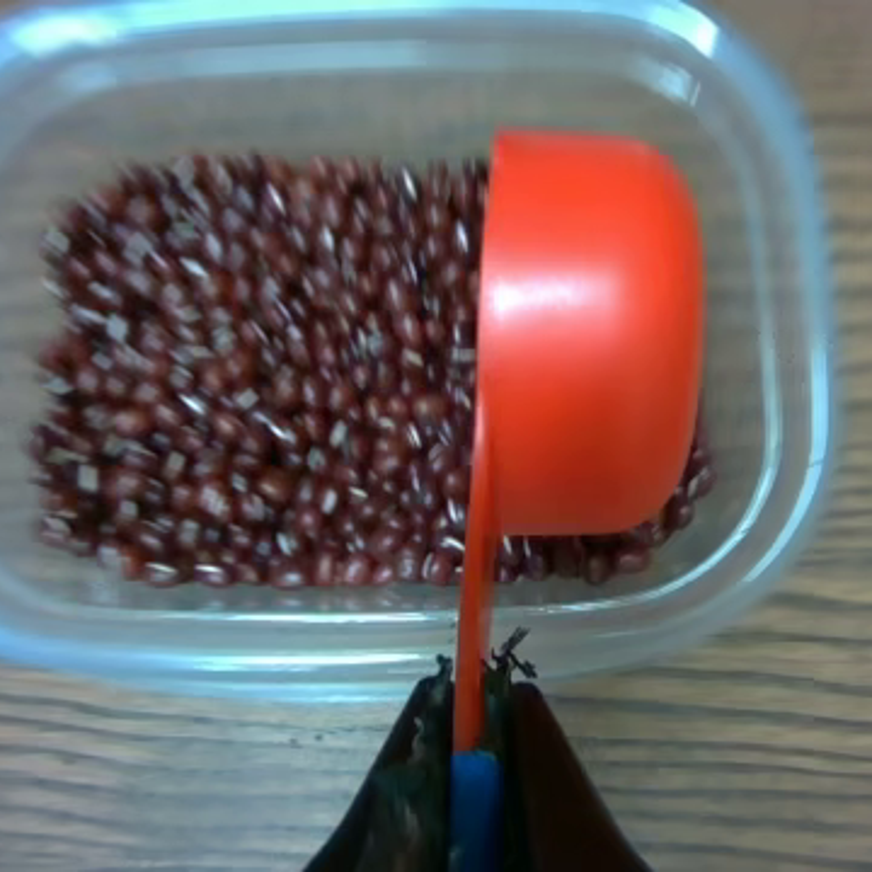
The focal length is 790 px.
Q1. Moving the bowl at (81, 88) away from the photo's centre by pulling: which side is the puller on, right or left?
A1. left

Q2. To slide the orange scoop at (592, 241) away from the centre of the photo, which side of it should you push on, right or left?
A2. left

